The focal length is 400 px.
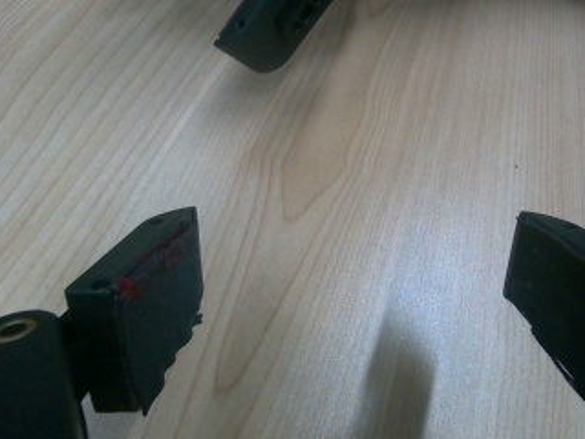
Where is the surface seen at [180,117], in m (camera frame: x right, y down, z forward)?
(-0.044, -0.040, 0.159)

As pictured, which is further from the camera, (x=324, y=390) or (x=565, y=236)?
(x=324, y=390)

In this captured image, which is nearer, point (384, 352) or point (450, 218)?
point (384, 352)

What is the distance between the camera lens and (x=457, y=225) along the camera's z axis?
0.144 metres

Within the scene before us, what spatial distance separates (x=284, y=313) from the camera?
12.4cm

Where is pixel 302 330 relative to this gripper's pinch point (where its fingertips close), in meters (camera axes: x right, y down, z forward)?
(-0.014, 0.026, 0.009)

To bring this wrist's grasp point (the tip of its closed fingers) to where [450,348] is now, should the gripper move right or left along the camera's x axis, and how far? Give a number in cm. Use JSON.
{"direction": "right", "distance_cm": 3.3}

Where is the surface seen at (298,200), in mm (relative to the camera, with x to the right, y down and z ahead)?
(3, -7, 145)

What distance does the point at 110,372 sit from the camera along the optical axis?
6.8cm

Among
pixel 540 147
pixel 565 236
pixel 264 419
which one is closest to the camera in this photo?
pixel 565 236

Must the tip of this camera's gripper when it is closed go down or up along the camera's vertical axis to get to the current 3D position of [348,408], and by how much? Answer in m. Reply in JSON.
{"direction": "down", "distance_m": 0.046}

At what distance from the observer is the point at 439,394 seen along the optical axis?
0.115 meters

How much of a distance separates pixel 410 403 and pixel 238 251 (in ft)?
0.231

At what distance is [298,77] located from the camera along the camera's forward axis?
17.6cm

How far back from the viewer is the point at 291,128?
16.1 centimetres

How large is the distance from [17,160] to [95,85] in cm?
4.2

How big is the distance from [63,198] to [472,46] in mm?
197

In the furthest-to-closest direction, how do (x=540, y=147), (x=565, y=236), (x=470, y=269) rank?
(x=540, y=147), (x=470, y=269), (x=565, y=236)

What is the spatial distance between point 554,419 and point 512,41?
0.598 feet

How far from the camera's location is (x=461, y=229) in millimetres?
144

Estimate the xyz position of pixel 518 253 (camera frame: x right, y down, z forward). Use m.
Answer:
(0.054, 0.008, 0.090)

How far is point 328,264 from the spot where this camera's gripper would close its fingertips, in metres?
0.023

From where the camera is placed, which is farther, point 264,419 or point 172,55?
point 172,55

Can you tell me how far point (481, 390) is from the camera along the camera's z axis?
116 millimetres

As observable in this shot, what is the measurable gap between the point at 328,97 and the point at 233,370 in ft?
0.380

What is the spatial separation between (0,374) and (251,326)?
7.2 cm

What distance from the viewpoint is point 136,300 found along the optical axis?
69mm
